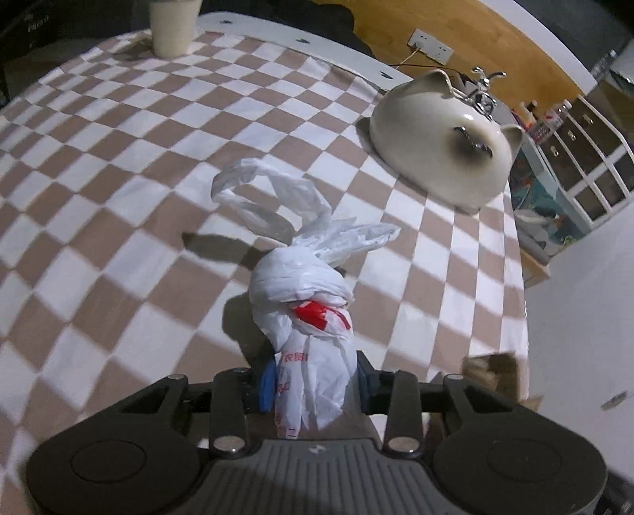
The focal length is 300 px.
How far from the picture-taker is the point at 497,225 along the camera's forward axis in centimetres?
31.8

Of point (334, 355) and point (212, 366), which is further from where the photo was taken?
point (212, 366)

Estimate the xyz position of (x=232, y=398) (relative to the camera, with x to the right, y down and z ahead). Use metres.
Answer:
(-0.025, 0.032, 0.081)

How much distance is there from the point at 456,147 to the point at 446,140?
0.012m

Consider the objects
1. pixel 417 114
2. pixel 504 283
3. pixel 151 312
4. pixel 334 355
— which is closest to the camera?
pixel 334 355

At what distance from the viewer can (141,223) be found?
0.180 meters

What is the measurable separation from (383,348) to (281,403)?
106mm

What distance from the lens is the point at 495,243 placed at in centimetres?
30.2

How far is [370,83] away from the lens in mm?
347

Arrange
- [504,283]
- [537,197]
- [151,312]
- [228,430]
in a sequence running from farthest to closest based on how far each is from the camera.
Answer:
[537,197] → [504,283] → [151,312] → [228,430]

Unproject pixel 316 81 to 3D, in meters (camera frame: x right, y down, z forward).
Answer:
(0.000, -0.290, 0.338)

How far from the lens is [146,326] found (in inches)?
6.11

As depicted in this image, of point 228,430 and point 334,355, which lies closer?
point 228,430

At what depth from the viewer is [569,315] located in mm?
679

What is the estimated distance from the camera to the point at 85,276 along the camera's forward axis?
15.1cm

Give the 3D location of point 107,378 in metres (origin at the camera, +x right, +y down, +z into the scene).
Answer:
(-0.120, 0.052, 0.134)

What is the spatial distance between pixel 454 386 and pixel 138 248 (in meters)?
0.196

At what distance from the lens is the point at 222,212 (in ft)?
0.674

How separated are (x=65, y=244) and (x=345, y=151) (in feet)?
0.881

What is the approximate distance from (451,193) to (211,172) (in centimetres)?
24.3

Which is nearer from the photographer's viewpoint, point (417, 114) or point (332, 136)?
point (417, 114)

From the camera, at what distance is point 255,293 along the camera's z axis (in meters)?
0.139

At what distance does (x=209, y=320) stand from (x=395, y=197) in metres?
0.207
